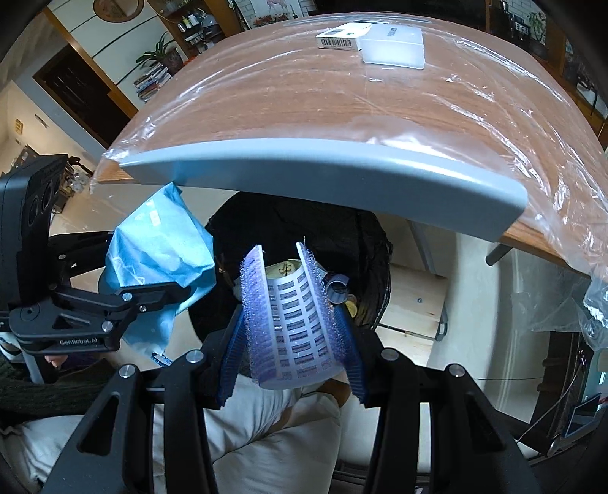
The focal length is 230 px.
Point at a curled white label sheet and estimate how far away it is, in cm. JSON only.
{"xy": [296, 323], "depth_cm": 9.5}
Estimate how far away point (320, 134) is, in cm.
12.1
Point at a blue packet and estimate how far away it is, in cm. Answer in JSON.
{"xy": [159, 247], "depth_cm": 13.4}
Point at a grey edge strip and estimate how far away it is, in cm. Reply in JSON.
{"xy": [323, 163], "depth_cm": 9.5}
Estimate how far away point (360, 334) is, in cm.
8.8
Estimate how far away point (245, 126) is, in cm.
14.7
